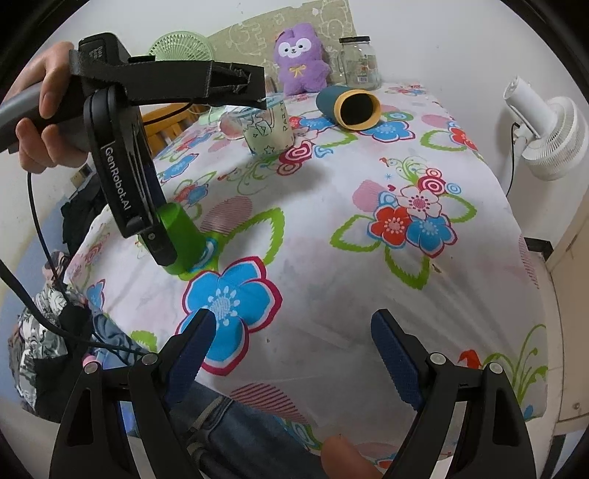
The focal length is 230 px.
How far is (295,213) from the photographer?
19.4 centimetres

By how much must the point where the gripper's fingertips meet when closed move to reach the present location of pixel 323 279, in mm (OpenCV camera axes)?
(19, -19, 18)

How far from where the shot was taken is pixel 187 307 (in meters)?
0.162

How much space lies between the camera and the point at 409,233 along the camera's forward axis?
14.9 centimetres

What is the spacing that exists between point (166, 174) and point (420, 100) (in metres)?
0.524

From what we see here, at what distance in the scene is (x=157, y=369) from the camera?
6.3 cm

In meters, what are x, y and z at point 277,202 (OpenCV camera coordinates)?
(-0.014, -0.046, 0.211)

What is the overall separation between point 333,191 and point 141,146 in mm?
176

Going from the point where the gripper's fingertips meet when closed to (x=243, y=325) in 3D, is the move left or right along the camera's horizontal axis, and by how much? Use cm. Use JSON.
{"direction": "left", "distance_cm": 3.3}

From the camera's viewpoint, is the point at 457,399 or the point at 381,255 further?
the point at 381,255

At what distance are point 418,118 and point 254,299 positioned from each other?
344 mm

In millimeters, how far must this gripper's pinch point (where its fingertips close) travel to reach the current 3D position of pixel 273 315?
18

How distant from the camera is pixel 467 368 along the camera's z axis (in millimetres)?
60

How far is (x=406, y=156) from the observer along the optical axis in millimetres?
208

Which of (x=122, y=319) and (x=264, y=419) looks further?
(x=264, y=419)

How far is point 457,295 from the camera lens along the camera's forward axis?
0.111m

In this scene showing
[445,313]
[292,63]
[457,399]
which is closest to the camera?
[457,399]

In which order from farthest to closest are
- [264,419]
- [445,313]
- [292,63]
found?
[292,63]
[264,419]
[445,313]

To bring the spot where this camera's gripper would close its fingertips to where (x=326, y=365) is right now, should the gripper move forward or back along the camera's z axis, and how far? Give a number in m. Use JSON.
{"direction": "back", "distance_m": 0.017}

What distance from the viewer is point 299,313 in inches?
5.38

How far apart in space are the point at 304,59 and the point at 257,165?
40.8cm

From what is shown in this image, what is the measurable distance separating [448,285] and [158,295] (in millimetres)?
229

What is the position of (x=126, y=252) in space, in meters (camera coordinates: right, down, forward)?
(-0.223, 0.002, 0.245)

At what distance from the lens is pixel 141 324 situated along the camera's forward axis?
163 millimetres

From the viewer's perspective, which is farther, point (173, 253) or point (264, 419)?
point (264, 419)

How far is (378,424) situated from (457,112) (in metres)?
0.771

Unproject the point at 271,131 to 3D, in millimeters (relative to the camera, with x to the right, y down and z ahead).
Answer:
(-26, -145, 247)
